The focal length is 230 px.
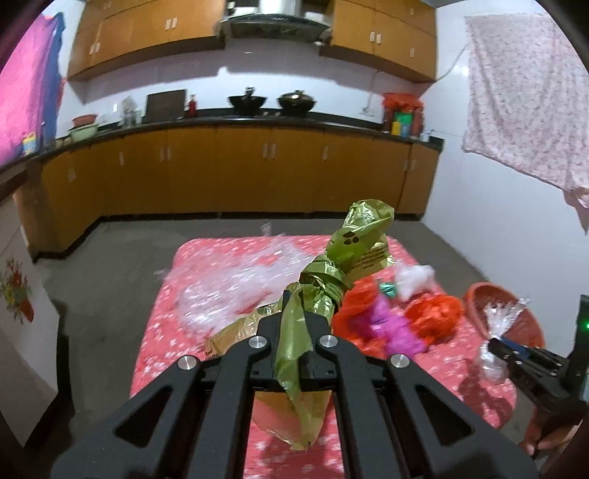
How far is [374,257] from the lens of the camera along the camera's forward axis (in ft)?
0.531

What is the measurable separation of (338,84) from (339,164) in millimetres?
906

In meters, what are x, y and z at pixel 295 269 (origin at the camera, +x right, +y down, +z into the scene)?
(0.000, 0.039, 0.305)

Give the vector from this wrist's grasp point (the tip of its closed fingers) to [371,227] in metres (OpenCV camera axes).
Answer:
(0.052, -0.044, 0.018)

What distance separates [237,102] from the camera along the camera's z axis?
4.684 feet

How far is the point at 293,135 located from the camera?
145.2 centimetres

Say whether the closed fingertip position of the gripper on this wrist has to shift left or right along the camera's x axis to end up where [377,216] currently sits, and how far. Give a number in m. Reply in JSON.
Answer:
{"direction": "right", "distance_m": 0.058}

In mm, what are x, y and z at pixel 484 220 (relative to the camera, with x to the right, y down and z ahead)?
(1413, -147, 1245)

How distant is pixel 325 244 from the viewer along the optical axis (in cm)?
52.2

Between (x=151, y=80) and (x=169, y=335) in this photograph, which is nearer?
(x=169, y=335)

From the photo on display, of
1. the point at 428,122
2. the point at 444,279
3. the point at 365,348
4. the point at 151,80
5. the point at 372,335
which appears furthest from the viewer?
the point at 428,122

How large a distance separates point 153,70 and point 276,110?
1.303 metres

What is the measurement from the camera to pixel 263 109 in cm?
174.7

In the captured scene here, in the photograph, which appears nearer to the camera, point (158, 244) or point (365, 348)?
point (365, 348)

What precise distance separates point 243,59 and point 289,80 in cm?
47.4

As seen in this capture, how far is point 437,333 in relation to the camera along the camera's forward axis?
26.8 cm

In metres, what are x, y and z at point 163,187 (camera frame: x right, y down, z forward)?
(-0.978, -0.395, 1.460)

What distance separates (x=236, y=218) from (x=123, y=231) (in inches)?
37.68

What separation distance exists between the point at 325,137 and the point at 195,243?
133.1 cm

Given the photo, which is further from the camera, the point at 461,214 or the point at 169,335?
the point at 461,214

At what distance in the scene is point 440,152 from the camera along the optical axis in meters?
1.645

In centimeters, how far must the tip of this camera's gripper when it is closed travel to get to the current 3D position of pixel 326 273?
2.9

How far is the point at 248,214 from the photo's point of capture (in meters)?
1.777

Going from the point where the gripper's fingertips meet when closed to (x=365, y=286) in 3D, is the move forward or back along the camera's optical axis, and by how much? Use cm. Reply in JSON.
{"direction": "forward", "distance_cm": 11.8}

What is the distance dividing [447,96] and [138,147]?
259.7 centimetres

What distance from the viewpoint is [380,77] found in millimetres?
1730

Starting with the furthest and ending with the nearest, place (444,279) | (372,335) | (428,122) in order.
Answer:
(428,122), (444,279), (372,335)
